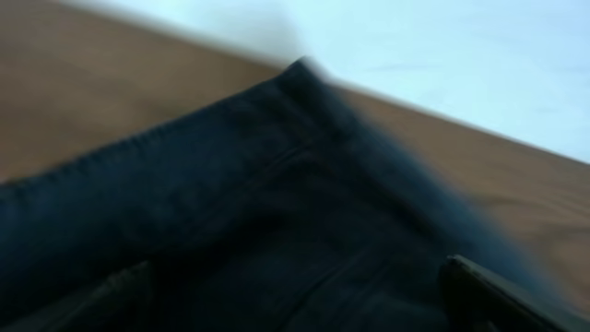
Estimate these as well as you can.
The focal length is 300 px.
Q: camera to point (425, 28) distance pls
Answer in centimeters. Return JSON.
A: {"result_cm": 22.1}
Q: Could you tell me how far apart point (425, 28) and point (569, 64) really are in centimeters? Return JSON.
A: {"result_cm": 10.7}
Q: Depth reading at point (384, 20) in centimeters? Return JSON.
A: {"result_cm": 22.4}
